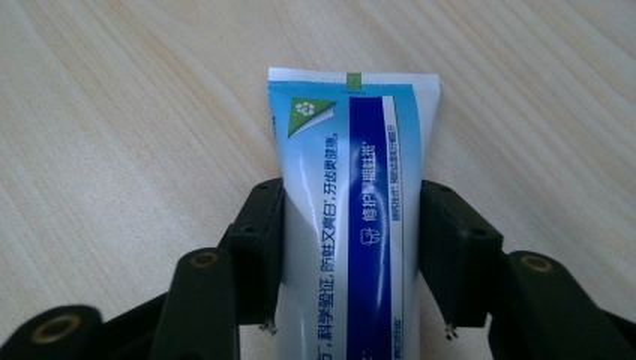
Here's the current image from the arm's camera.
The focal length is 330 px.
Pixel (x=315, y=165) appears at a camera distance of 92mm.
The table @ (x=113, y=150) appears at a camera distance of 117mm.
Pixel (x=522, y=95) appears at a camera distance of 119mm.
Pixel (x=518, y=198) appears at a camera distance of 112mm.
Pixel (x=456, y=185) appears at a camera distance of 113mm.
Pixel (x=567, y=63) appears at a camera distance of 120mm.
